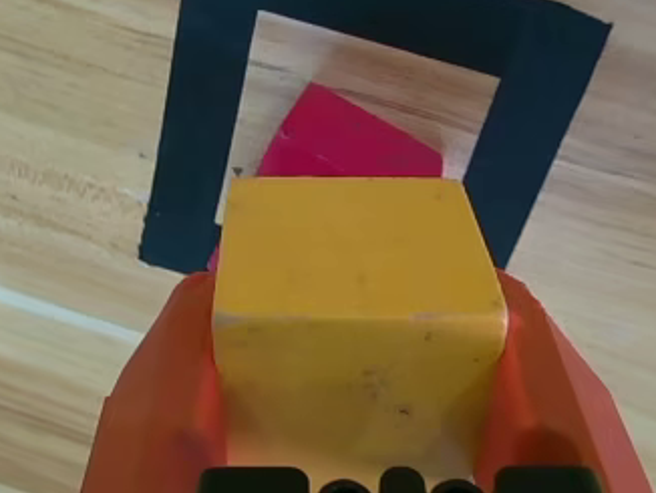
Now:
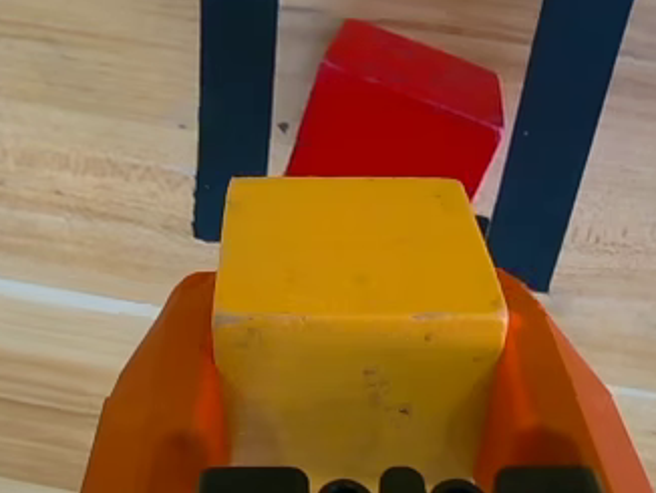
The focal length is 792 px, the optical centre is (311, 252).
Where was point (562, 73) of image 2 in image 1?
[502, 165]
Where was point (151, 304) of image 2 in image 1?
[87, 315]
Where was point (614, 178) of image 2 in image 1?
[538, 266]
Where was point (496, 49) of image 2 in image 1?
[442, 132]
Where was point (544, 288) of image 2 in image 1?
hidden
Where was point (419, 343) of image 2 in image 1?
moved
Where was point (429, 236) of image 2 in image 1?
moved
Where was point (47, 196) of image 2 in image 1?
[1, 199]
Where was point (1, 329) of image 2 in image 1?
out of view
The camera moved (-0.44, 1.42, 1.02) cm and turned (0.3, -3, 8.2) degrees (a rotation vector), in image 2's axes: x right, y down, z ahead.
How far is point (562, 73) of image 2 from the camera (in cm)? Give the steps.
In image 1: (502, 165)
Lens distortion: small
With the camera's turn undone = (502, 165) rotated by (-0.3, 3, -8.2) degrees = (532, 138)
Parallax in y = 138 − 73 = 65 px
Pixels from centre = 138 − 252 = -114 px
Depth = (focal length × move down − pixels from centre × move ahead) ÷ parallax = (792 × 1.42 − (-114) × 1.02) ÷ 65 = (1124.64 − (-116.28)) ÷ 65 = 1240.92 ÷ 65 = 19.1 cm
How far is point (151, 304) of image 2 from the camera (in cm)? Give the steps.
In image 1: (87, 315)
Lens distortion: small
With the camera's turn undone = (87, 315) rotated by (-0.3, 3, -8.2) degrees = (142, 346)
Parallax in y = 346 − 304 = 42 px
Pixels from centre = 346 − 252 = 94 px
Depth = (focal length × move down − pixels from centre × move ahead) ÷ parallax = (792 × 1.42 − 94 × 1.02) ÷ 42 = (1124.64 − 95.88) ÷ 42 = 1028.76 ÷ 42 = 24.5 cm
